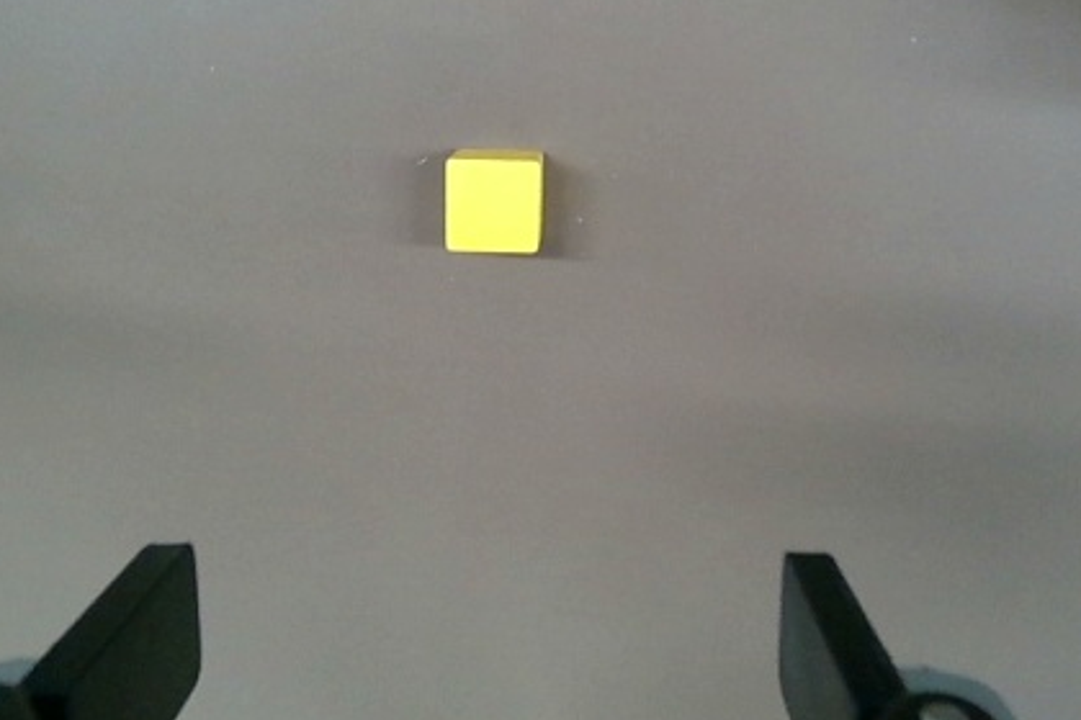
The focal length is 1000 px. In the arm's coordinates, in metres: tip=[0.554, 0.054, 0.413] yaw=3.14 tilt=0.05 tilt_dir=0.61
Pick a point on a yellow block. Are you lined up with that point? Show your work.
Yellow block: at (492, 186)
Spot straight below the gripper: (571, 212)
Offset right in the image ≈ -0.040 m
Offset up in the image ≈ 0.022 m
Image right, in the arm's axes = (cos(yaw), sin(yaw)) = (cos(3.14), sin(3.14)) = (-1.000, 0.002)
Image up, in the arm's axes = (-sin(yaw), cos(yaw)) = (-0.002, -1.000)
Move = offset right × image right + offset up × image up = -0.040 × (-1.000, 0.002) + 0.022 × (-0.002, -1.000) = (0.040, -0.022) m
New position = tip + move = (0.554, 0.054) + (0.040, -0.022) = (0.594, 0.032) m
Distance to move = √(0.040² + (-0.022)²) = 0.046 m
Lined up (within 0.02 m)? 0.046 ≥ 0.02, so no
